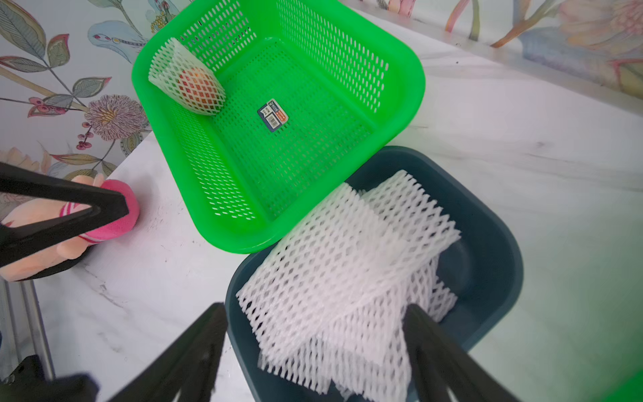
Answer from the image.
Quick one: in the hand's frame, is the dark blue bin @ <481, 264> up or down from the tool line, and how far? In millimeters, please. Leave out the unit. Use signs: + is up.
-62

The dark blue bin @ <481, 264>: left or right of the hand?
right

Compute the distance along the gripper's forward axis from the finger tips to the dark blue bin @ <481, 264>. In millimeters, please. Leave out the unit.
100

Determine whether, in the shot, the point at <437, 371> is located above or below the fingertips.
below

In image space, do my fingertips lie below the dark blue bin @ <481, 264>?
yes

